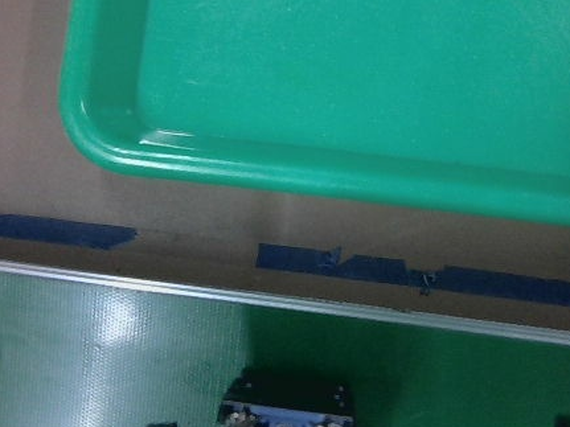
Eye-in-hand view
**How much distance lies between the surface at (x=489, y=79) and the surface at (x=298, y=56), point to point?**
~7.7 centimeters

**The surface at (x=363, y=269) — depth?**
It's 24.4 centimeters away.

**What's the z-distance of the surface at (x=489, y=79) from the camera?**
I'd say 24.1 centimeters.

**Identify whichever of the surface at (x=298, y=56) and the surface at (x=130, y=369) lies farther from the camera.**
The surface at (x=298, y=56), I'd say.

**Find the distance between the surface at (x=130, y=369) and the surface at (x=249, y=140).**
Straight line: 10.5 centimeters.

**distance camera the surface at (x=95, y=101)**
Maybe 23.6 centimeters.

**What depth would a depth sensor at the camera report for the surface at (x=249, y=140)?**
The depth is 24.8 centimeters.

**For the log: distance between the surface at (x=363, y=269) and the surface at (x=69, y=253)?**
About 11.9 centimeters, straight-line.

